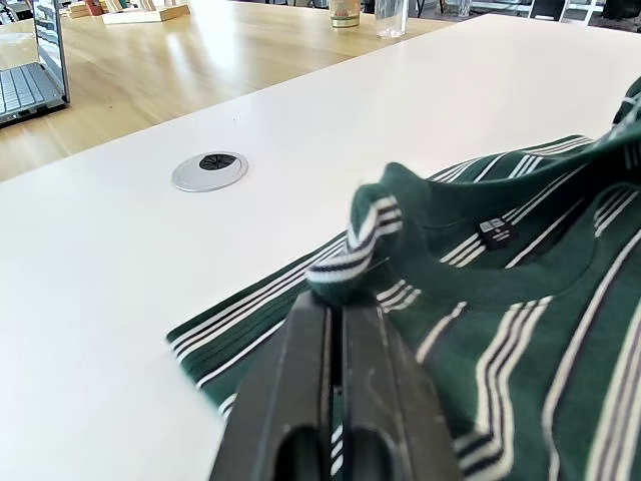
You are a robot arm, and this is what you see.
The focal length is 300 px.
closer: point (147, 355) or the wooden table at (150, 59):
point (147, 355)
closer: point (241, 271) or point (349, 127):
point (241, 271)
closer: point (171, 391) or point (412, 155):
point (171, 391)
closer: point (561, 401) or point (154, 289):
point (561, 401)
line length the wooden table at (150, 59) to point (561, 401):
72 centimetres
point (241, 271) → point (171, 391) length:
7 centimetres
